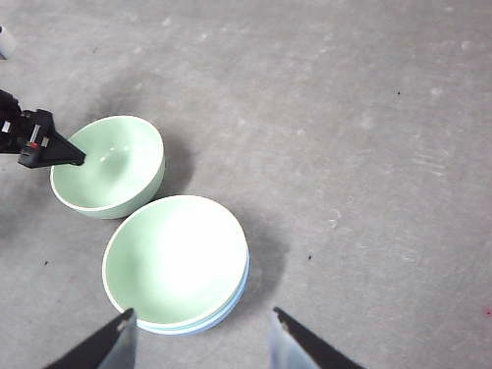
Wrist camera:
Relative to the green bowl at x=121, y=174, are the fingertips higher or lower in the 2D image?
Lower.

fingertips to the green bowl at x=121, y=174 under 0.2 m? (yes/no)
No.

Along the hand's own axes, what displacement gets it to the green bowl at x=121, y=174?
Left 0.101 m, down 0.056 m and forward 0.420 m.

